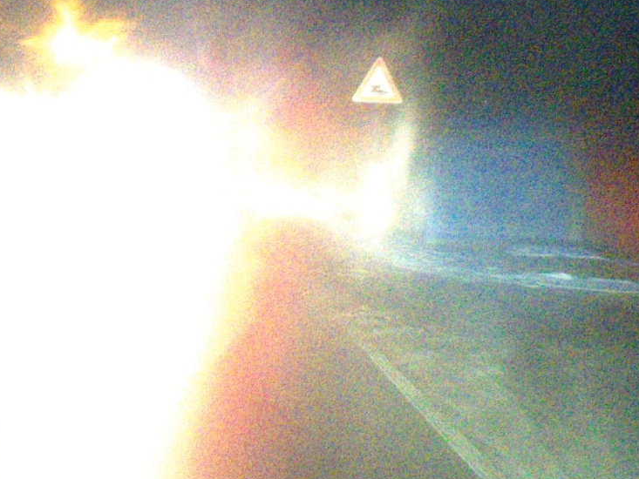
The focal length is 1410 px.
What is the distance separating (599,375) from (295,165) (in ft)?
46.1

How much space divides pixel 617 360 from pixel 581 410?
319 cm

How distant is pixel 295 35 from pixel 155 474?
17.9 metres

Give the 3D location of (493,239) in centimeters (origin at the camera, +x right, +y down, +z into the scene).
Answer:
(301, -1, 2465)

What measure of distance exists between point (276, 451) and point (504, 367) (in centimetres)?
375

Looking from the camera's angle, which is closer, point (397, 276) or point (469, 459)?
point (469, 459)

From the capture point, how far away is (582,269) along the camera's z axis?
20.6 metres

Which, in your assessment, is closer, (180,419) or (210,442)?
(210,442)

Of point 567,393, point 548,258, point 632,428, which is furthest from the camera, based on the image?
point 548,258

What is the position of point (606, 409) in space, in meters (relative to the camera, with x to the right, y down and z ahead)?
(1.89, 1.07, 9.55)

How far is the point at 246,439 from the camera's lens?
7.97m

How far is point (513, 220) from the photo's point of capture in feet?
80.9

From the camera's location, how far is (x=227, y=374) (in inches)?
409

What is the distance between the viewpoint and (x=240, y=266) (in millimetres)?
24571

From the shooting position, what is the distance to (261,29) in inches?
964

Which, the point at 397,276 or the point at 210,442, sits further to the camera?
the point at 397,276

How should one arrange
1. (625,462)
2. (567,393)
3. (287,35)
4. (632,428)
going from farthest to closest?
(287,35), (567,393), (632,428), (625,462)

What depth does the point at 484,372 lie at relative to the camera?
1090cm

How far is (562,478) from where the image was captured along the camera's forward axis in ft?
23.4

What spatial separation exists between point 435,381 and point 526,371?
3.82 feet

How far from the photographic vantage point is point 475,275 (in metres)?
19.8

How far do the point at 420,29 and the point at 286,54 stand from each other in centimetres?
236

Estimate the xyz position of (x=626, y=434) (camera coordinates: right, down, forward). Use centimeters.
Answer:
(179, 108, 843)
